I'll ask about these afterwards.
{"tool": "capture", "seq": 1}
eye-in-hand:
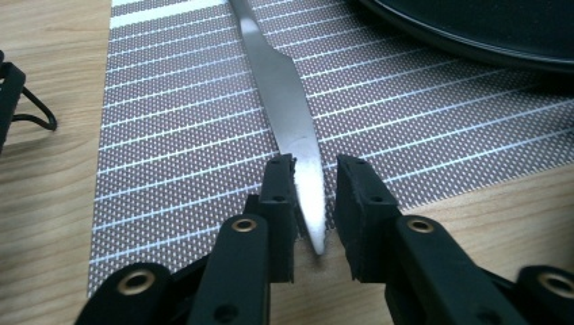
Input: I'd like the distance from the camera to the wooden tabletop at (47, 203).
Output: 0.123 m
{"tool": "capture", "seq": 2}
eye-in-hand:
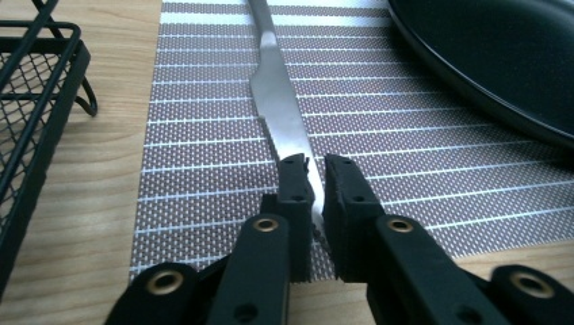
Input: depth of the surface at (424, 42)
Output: 0.142 m
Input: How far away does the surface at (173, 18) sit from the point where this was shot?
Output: 0.175 m
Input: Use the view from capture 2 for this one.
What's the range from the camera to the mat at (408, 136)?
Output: 0.146 m
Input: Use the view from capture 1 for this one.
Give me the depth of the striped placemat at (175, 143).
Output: 0.132 m
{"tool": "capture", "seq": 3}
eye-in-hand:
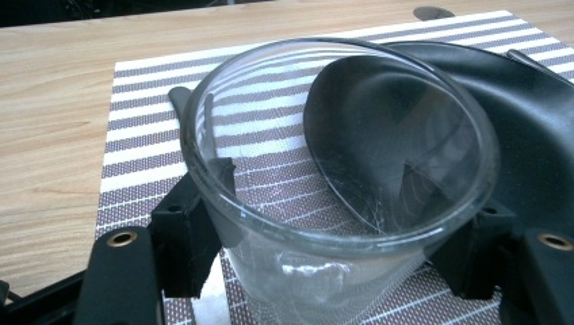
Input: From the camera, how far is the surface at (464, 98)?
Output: 0.092 m
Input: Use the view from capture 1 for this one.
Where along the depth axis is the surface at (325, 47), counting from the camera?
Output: 0.153 m
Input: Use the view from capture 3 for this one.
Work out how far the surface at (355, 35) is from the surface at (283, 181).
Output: 0.221 m
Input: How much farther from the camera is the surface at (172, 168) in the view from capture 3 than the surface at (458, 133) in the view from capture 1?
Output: 0.068 m
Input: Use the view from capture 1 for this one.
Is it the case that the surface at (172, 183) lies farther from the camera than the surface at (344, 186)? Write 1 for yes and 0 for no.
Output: 1
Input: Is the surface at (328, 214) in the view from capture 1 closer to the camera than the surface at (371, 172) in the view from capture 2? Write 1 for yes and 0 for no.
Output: 1
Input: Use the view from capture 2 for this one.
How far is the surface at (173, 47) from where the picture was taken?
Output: 0.160 m
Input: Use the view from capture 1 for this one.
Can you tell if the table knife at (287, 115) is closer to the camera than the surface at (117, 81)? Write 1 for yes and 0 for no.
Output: 1
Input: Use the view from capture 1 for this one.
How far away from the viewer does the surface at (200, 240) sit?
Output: 0.111 m
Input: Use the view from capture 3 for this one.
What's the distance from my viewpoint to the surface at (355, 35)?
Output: 0.312 m
